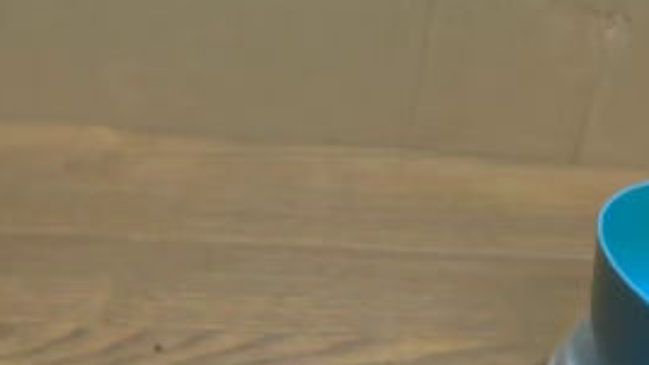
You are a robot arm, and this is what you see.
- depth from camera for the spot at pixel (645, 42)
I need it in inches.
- About 24.5 in.
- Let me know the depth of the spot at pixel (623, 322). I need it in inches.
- About 11.3 in.
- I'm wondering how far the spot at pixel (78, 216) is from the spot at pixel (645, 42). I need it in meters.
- About 0.446 m.
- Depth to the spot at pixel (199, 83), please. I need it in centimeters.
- About 60.4 cm.
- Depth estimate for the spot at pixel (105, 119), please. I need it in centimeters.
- About 60.8 cm.
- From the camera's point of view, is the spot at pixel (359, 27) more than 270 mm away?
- Yes.
